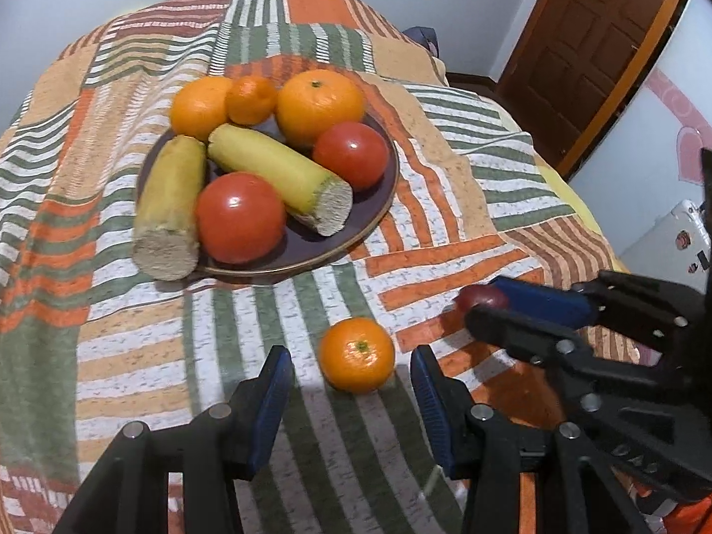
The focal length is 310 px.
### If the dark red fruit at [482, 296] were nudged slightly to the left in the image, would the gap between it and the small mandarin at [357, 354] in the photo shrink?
Yes.

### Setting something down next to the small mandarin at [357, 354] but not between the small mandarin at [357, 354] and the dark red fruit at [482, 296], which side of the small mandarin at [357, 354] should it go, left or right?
Left.

